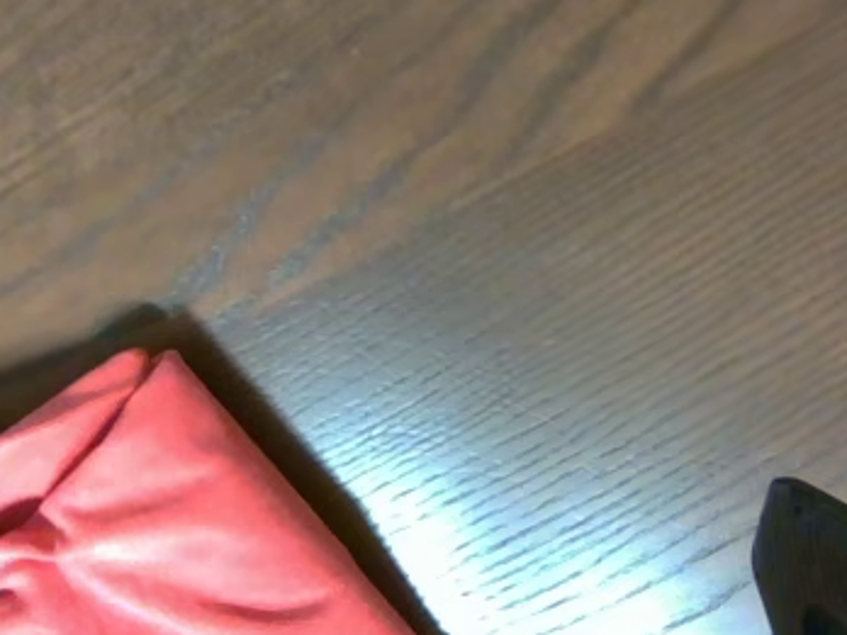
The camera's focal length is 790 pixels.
**What about the cloth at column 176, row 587, within 40 cm of the jaw tips?**
Yes

